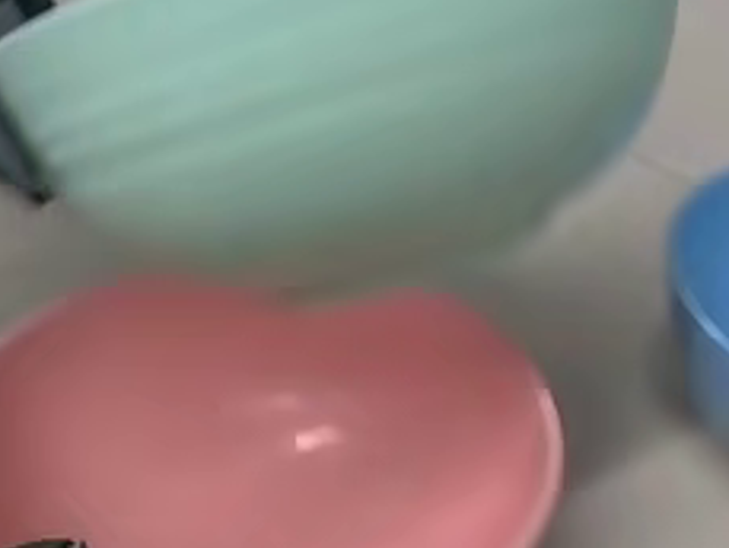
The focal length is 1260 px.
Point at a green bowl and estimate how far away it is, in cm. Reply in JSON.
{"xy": [354, 90], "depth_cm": 18.9}
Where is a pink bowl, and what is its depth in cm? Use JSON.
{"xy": [307, 495], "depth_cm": 30.9}
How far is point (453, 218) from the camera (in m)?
0.213
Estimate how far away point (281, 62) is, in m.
0.186
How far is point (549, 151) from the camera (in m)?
0.211
